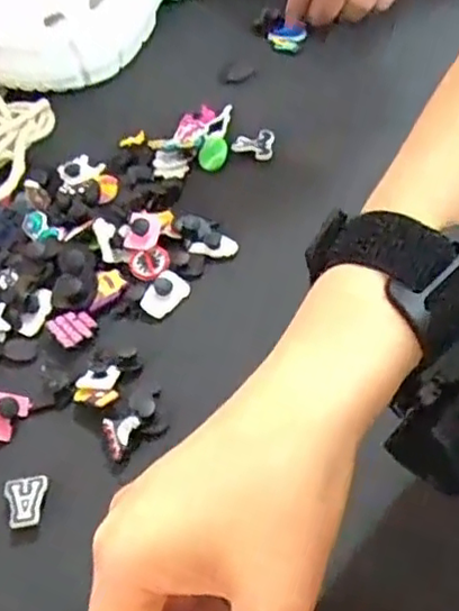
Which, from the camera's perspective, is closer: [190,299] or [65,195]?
[190,299]

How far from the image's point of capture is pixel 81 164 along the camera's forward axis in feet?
1.718

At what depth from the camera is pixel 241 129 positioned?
0.533 meters

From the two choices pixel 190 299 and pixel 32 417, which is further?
pixel 190 299

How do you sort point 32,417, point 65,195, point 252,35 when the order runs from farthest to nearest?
1. point 252,35
2. point 65,195
3. point 32,417

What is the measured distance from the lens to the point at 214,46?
613 millimetres

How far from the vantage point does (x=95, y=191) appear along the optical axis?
1.638 ft

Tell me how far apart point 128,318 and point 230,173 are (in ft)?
0.443

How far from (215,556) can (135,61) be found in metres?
0.515

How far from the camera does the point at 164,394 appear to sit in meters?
0.394

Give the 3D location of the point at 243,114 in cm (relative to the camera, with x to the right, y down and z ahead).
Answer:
(1.1, -14.3, 53.9)

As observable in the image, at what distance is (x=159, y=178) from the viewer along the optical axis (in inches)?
20.02

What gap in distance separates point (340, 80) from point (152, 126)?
0.171 metres

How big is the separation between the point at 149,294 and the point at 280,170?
0.145 m

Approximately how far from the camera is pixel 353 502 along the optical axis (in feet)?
1.114

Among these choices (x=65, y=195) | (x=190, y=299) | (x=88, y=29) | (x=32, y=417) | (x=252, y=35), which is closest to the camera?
(x=32, y=417)

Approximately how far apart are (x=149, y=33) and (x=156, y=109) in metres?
0.089

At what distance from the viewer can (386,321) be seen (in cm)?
21.1

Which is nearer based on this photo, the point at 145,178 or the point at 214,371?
the point at 214,371

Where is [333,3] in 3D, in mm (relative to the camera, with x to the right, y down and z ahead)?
(80, -230, 550)

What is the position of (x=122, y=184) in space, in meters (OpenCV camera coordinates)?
(-0.074, -0.084, 0.510)

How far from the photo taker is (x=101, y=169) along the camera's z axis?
1.701 ft

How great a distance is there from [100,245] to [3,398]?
0.114 m
